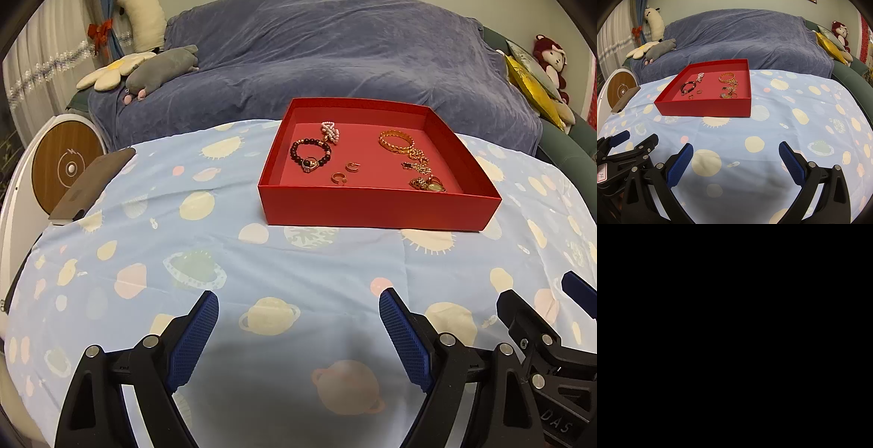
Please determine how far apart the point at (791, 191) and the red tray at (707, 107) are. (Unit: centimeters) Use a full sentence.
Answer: The red tray at (707, 107) lies at a distance from the point at (791, 191) of about 21.9 cm.
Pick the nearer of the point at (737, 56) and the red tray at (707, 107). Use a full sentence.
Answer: Of the point at (737, 56) and the red tray at (707, 107), nearest the camera position is the red tray at (707, 107).
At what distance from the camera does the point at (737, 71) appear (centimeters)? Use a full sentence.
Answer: The point at (737, 71) appears at a camera distance of 38.0 cm.
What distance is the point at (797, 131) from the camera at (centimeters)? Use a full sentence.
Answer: Looking through the camera, the point at (797, 131) is about 18.9 cm away.
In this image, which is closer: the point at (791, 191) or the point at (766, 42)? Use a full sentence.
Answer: Between the point at (791, 191) and the point at (766, 42), the one more in the foreground is the point at (791, 191).
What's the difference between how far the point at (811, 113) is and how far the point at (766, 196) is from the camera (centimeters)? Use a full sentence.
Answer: Along the optical axis, the point at (811, 113) is offset behind the point at (766, 196) by 10.7 cm.
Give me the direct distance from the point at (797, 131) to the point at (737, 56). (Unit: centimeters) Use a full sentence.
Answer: In the real scene, the point at (797, 131) and the point at (737, 56) are separated by 72.6 cm, point to point.
